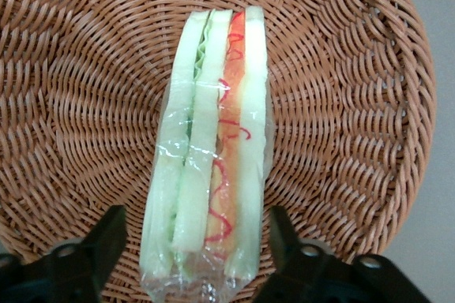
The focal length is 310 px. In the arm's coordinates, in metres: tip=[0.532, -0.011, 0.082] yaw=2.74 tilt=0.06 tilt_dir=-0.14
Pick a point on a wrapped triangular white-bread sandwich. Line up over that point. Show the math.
Wrapped triangular white-bread sandwich: at (212, 153)
Going straight down, the gripper lands at: (199, 215)
Offset right in the image ≈ 0.010 m
Offset up in the image ≈ 0.041 m
Image right, in the arm's axes = (cos(yaw), sin(yaw)) = (cos(2.74), sin(2.74)) = (-0.920, 0.391)
Image up, in the arm's axes = (-sin(yaw), cos(yaw)) = (-0.391, -0.920)
Move = offset right × image right + offset up × image up = 0.010 × (-0.920, 0.391) + 0.041 × (-0.391, -0.920) = (-0.025, -0.034) m
Target = tip + move = (0.532, -0.011) + (-0.025, -0.034) = (0.507, -0.045) m
Length of the move = √((-0.025)² + (-0.034)²) = 0.042 m
Lined up before the move (within 0.02 m)? 0.042 ≥ 0.02, so no
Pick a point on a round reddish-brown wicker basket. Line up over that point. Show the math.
Round reddish-brown wicker basket: at (63, 81)
Going straight down, the gripper lands at: (199, 215)
Offset right in the image ≈ -0.107 m
Offset up in the image ≈ 0.068 m
Image right, in the arm's axes = (cos(yaw), sin(yaw)) = (cos(2.74), sin(2.74)) = (-0.920, 0.391)
Image up, in the arm's axes = (-sin(yaw), cos(yaw)) = (-0.391, -0.920)
Move = offset right × image right + offset up × image up = -0.107 × (-0.920, 0.391) + 0.068 × (-0.391, -0.920) = (0.072, -0.104) m
Target = tip + move = (0.532, -0.011) + (0.072, -0.104) = (0.604, -0.115) m
Length of the move = √(0.072² + (-0.104)²) = 0.126 m
Lined up before the move (within 0.02 m)? 0.126 ≥ 0.02, so no
